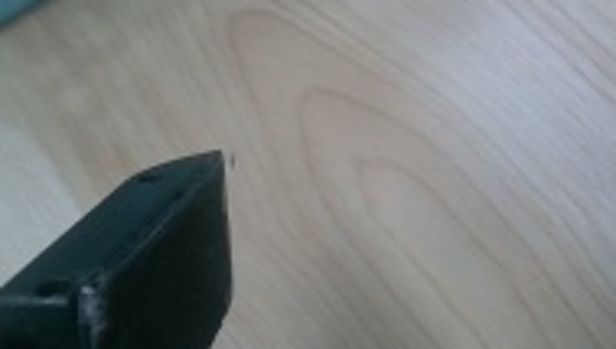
What's the length of the vector from the surface at (324, 321) to the surface at (44, 220), in centimetres? -> That's roughly 6.4 cm.
The surface at (44, 220) farther than the surface at (324, 321) by, in centimetres? -> Close to 2.6 cm.
In this image, is the surface at (480, 151) over 6 cm away from the camera? Yes or no? -> yes
In three-dimensional space, how far apart are the surface at (513, 161) and the surface at (480, 151), in centimetres? -> That's roughly 0.7 cm.
